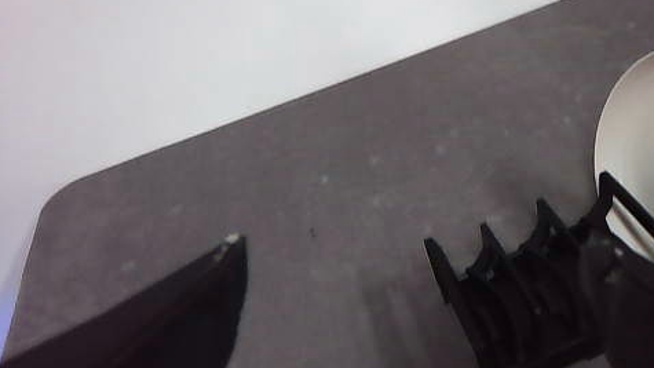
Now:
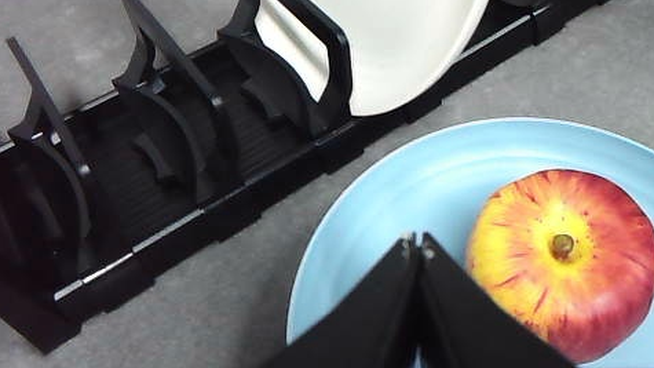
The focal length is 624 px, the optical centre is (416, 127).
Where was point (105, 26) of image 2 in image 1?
[501, 199]
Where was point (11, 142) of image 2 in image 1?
[466, 275]
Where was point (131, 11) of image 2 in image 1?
[544, 212]
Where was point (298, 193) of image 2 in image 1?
hidden
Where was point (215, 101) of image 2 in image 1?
hidden
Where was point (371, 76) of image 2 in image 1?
out of view
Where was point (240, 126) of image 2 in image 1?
hidden
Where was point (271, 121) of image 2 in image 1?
hidden
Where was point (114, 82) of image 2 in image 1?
[523, 246]
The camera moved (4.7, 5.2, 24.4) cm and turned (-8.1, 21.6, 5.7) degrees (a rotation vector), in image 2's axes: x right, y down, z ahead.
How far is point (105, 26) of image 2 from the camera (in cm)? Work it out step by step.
Same point in image 1: (501, 199)
Lens distortion: small
With the camera's turn undone = (501, 199) rotated by (8.1, -21.6, -5.7) degrees = (265, 113)
Disparity in x = 265 − 105 = 160 px
Pixels from centre = 265 − 416 = -151 px
Depth = (focal length × move right − pixels from centre × move ahead) / disparity = (624 × 4.7 − (-151) × 24.4) / 160 = (2932.8 − (-3684.4)) / 160 = 6617.2 / 160 = 41.4 cm
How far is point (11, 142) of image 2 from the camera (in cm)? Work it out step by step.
Same point in image 1: (466, 275)
Lens distortion: small
With the camera's turn undone = (466, 275) rotated by (8.1, -21.6, -5.7) degrees = (237, 193)
Disparity in x = 237 − 11 = 226 px
Pixels from centre = 237 − 416 = -179 px
Depth = (focal length × move right − pixels from centre × move ahead) / disparity = (624 × 4.7 − (-179) × 24.4) / 226 = (2932.8 − (-4367.6)) / 226 = 7300.4 / 226 = 32.3 cm
